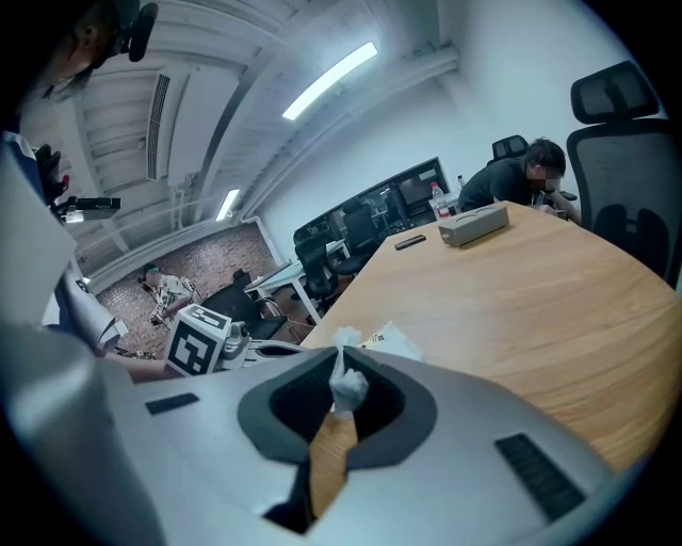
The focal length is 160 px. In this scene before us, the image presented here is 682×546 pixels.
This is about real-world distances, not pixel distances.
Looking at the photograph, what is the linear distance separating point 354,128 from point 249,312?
333.6cm

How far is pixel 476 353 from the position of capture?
171 mm

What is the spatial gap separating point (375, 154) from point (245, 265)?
4124 millimetres

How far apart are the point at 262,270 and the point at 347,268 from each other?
3.524 meters

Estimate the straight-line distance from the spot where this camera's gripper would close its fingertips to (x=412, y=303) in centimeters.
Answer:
29.9

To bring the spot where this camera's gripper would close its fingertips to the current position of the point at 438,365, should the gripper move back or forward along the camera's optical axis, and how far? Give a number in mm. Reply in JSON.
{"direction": "forward", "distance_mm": 85}

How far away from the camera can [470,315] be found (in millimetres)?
234

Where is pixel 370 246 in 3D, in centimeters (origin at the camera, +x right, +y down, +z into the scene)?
(34.1, -27.8, 182.0)

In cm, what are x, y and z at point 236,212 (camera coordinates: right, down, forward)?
(-284.4, -158.7, 380.8)

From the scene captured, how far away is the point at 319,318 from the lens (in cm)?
173.7

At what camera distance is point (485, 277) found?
286 millimetres

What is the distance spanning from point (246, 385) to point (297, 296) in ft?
6.523

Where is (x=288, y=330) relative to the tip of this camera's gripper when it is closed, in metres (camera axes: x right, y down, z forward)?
(-0.754, 0.805, 2.102)

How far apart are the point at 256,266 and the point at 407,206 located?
4.174m

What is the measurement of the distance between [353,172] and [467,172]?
6.388 ft

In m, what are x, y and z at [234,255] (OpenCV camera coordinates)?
(-2.884, -0.428, 3.944)

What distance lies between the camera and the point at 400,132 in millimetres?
2056

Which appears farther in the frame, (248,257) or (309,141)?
(248,257)

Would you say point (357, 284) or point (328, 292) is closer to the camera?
point (357, 284)

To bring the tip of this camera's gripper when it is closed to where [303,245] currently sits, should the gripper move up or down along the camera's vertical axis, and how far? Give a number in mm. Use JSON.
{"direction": "up", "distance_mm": 316}

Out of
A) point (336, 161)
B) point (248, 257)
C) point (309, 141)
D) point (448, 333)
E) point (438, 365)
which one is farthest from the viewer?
point (248, 257)

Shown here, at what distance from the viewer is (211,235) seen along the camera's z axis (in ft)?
11.583

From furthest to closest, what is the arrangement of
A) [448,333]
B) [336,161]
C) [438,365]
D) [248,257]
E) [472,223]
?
[248,257] → [336,161] → [472,223] → [448,333] → [438,365]

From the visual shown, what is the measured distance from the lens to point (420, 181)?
8.585 feet

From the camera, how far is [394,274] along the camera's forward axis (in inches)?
20.86

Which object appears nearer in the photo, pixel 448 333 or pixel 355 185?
pixel 448 333

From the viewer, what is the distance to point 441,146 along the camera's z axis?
1.870 m
